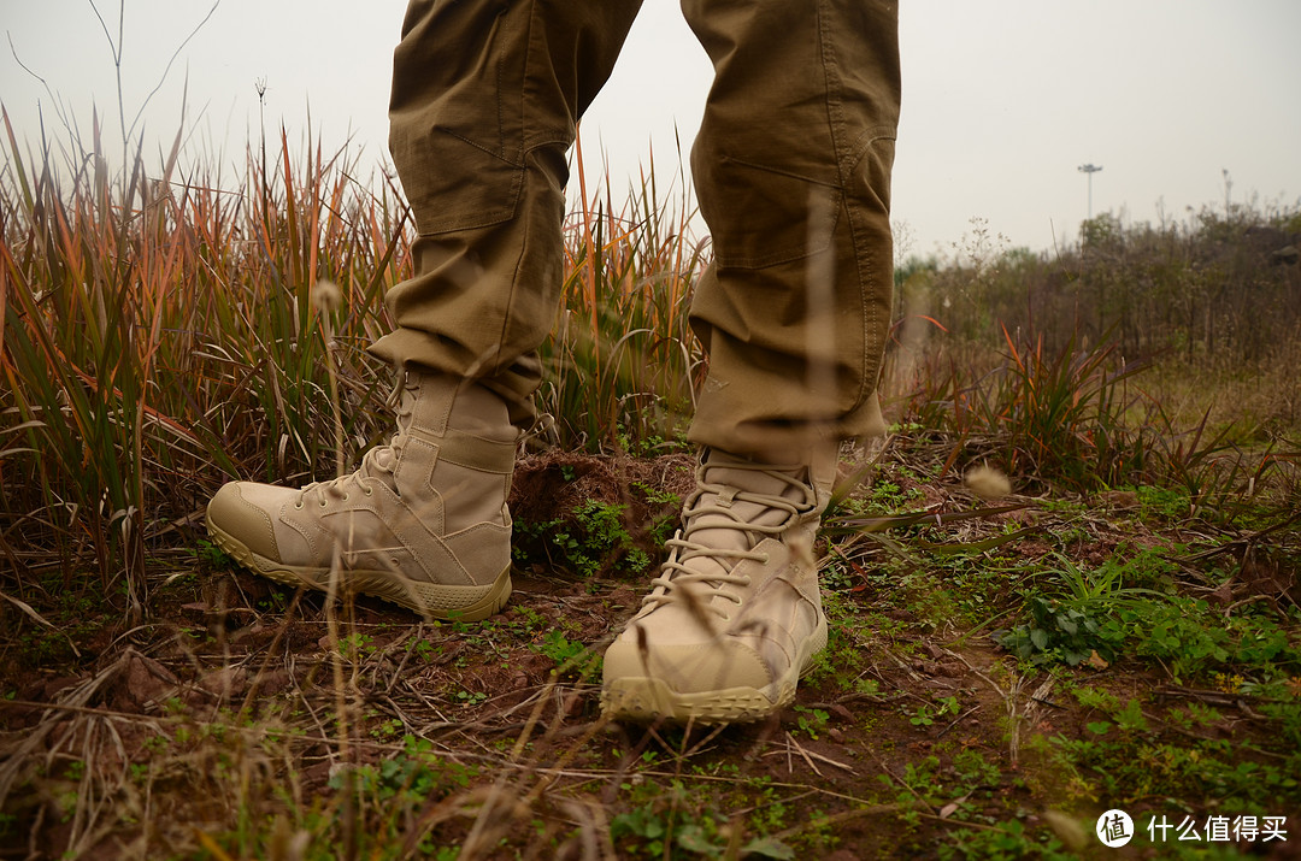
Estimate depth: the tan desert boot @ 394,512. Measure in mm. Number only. 861
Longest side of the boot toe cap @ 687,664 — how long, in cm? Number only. 11.8
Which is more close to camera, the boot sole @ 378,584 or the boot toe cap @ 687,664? boot toe cap
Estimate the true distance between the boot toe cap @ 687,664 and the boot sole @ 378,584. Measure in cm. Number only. 31.6
